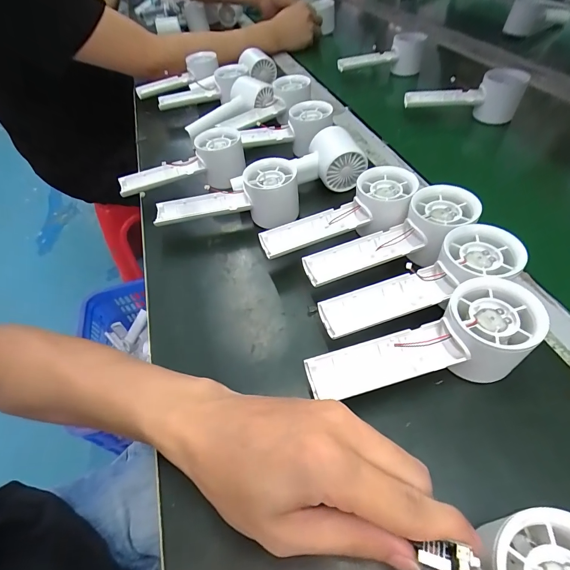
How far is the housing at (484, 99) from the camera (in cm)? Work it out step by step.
Endpoints: (405, 93), (514, 116)
Actual size: about 16.5 cm
Apparent size = sqrt((514 - 405)^2 + (116 - 93)^2) = 111 px
Focal length: about 340 px
Distance from the camera = focal length * actual size / apparent size = 340 * 16.5 / 111 = 50.5 cm
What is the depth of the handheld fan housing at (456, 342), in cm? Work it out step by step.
Endpoints: (315, 398), (531, 292)
Actual size: about 16.8 cm
Apparent size = sqrt((531 - 315)^2 + (398 - 292)^2) = 241 px
Distance from the camera = focal length * actual size / apparent size = 340 * 16.8 / 241 = 23.7 cm
